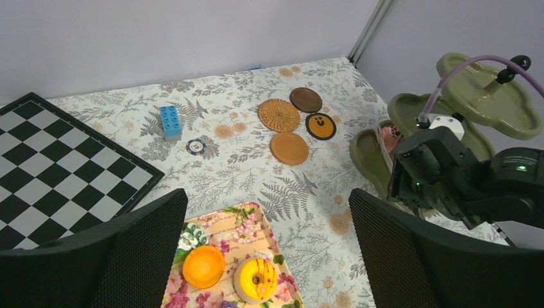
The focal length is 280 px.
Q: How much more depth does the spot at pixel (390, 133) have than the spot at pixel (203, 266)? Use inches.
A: ~9.8 in.
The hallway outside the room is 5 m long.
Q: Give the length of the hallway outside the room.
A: The hallway outside the room is 5 m long.
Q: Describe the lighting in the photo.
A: Bright and fairly even.
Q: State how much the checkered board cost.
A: I can't tell what the checkered board cost from a photo.
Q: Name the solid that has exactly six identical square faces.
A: A solid with exactly six identical square faces is a cube.
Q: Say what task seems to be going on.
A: A robot arm seems to be reaching toward a green tiered stand, perhaps to pick up or place an item there.
